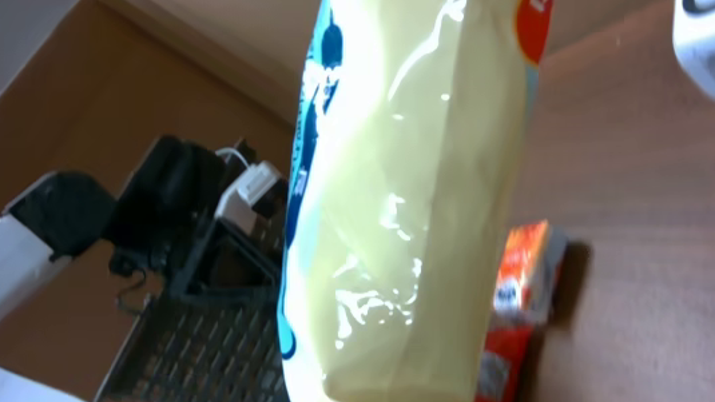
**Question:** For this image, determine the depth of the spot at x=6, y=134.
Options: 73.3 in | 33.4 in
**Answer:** 33.4 in

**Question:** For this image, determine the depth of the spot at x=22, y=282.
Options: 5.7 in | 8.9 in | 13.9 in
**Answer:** 13.9 in

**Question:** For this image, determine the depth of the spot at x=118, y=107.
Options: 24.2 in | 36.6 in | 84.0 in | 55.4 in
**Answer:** 36.6 in

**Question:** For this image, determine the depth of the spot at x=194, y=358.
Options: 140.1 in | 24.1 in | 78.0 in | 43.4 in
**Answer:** 24.1 in

